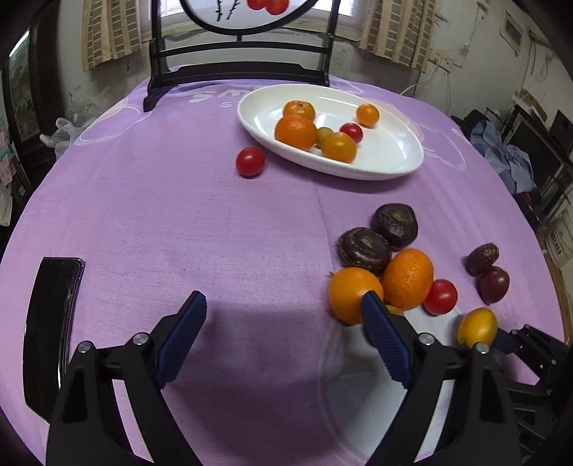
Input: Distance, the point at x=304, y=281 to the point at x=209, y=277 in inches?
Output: 2.7 inches.
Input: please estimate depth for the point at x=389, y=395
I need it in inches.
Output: 4.2 inches.
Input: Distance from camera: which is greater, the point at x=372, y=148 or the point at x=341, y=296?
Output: The point at x=372, y=148.
